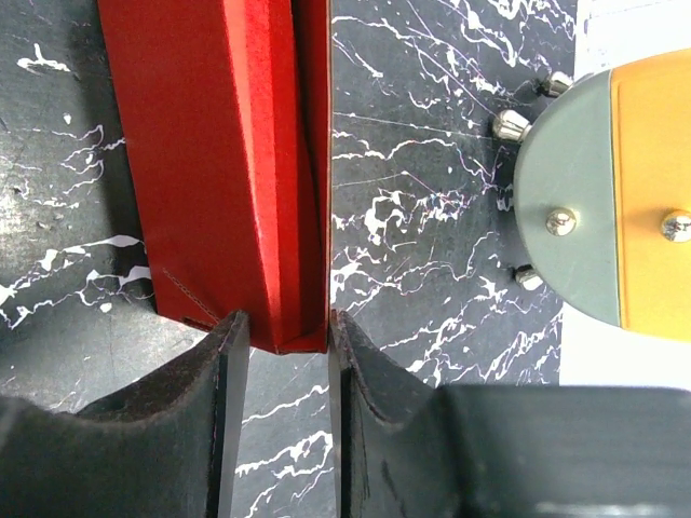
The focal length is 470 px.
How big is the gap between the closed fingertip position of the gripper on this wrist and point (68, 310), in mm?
87

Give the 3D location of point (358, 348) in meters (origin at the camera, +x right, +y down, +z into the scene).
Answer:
(0.003, 0.020, 0.105)

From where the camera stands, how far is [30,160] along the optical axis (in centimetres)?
15.4

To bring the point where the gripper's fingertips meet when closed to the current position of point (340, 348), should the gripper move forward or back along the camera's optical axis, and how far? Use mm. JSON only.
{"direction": "back", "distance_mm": 41}

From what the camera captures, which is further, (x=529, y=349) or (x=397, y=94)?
(x=529, y=349)

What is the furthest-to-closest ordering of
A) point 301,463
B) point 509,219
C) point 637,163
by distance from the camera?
point 509,219, point 637,163, point 301,463

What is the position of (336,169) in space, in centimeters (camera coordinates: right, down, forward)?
(-0.6, -5.1, 27.1)

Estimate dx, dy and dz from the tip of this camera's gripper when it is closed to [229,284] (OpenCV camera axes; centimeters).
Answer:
(-2.0, -1.1, 0.5)

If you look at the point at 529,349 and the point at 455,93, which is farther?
the point at 529,349

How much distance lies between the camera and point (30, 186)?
155 mm

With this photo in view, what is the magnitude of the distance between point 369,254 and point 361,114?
0.280 ft

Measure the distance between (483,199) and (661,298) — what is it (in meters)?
0.156

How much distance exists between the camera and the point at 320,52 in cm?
13.6

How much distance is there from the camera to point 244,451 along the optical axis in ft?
0.774

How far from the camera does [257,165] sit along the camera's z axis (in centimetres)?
13.5

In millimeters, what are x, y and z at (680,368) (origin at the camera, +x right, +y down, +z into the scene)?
(379, 125, 554)

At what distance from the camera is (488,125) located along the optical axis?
41.1cm

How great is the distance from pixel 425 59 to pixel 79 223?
0.258 meters

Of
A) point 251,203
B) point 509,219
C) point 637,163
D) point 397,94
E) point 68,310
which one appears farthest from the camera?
point 509,219

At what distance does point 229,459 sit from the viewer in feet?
0.330

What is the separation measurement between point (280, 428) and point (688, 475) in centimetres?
24.3

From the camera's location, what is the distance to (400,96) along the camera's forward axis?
1.023 feet

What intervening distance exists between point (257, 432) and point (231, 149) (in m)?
0.163

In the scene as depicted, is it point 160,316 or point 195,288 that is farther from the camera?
point 160,316

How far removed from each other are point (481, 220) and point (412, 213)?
10.5 centimetres

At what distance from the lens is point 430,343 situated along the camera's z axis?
0.366 metres

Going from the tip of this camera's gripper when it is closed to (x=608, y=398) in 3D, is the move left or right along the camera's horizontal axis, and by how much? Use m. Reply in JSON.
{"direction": "right", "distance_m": 0.038}
